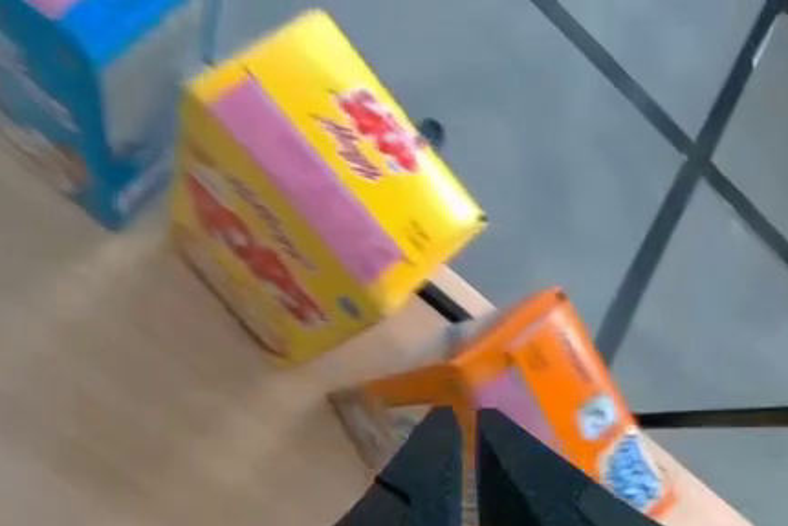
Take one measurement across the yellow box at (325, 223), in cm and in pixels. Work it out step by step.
Real span ≈ 7.2 cm
Endpoints: (201, 67), (394, 310)
Span in pixels = √((394 - 201)² + (310 - 67)²) = 310 px
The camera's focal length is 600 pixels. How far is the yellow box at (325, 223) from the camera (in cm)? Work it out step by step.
Distance = focal length × real span / span in pixels = 600 × 7.2 / 310 = 13.9 cm
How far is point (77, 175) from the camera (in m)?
0.196
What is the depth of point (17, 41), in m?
0.140
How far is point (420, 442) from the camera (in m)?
0.087
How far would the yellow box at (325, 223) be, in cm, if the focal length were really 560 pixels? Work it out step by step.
Distance = focal length × real span / span in pixels = 560 × 7.2 / 310 = 13.0 cm
